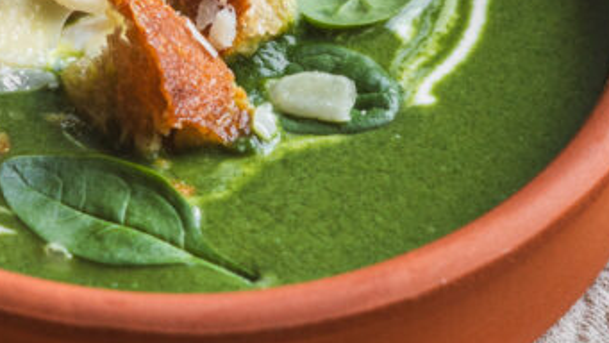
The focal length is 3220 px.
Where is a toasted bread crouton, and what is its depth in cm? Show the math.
Pixel: (156, 81)
Edges: (104, 41), (238, 138)
Size in pixels = sqrt((238 - 104)^2 + (138 - 41)^2) = 165 px
Actual size ≈ 2.4 cm
Distance = focal length * actual size / size in pixels = 3220 * 2.4 / 165 = 46.8 cm
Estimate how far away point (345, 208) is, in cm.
46.2
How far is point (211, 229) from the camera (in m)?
0.459
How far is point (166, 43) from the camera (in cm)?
46.7
